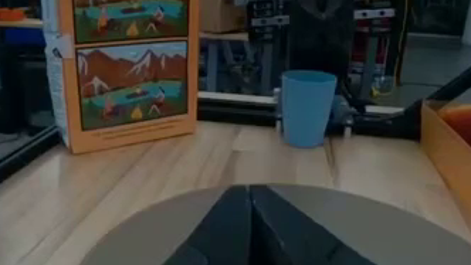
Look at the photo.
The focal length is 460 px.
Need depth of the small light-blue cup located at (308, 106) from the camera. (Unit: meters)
Approx. 0.663 m

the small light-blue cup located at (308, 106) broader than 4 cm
Yes

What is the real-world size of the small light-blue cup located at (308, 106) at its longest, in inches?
Approx. 4.7 in

